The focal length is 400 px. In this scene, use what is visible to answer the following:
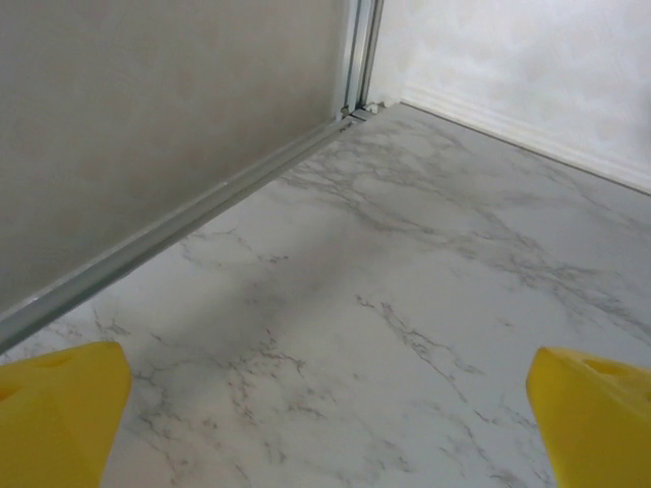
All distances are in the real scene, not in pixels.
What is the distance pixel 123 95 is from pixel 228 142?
0.132 meters

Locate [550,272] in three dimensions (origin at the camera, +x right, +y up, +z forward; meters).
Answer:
(0.189, -0.026, 0.329)

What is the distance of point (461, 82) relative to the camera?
0.494 metres

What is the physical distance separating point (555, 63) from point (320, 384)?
42.1 centimetres

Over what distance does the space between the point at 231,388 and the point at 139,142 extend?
0.217 m

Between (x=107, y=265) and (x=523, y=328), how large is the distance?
0.317 m

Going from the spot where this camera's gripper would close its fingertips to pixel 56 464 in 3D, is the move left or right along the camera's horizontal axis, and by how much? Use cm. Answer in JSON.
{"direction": "left", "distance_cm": 4.9}

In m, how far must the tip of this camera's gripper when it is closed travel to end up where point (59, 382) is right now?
0.055

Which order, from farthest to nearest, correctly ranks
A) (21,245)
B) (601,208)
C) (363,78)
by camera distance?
(363,78) → (601,208) → (21,245)

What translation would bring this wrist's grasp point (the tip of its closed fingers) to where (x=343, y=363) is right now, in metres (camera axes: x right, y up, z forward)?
(0.011, -0.047, 0.157)

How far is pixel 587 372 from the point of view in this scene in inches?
2.97

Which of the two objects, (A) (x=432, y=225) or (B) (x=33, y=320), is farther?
(A) (x=432, y=225)

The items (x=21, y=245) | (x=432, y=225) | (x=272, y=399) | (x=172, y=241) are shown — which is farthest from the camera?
(x=432, y=225)

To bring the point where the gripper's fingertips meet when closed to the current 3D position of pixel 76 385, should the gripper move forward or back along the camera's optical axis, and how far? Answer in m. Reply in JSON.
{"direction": "back", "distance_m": 0.019}

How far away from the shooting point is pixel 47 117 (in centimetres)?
25.9

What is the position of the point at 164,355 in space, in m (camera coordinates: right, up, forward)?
(-0.099, -0.070, 0.245)

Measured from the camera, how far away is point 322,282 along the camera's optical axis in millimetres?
300

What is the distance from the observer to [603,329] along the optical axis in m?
0.290

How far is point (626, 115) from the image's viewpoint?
41.5 centimetres

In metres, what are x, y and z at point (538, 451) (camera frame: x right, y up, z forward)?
(0.121, -0.119, 0.223)

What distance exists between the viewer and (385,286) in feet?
0.991

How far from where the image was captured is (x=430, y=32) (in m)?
0.485

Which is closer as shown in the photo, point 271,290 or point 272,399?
point 272,399

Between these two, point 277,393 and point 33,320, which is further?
point 33,320

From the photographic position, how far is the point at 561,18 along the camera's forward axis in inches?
15.95

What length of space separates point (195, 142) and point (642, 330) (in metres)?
0.403

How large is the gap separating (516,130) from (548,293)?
0.255 m
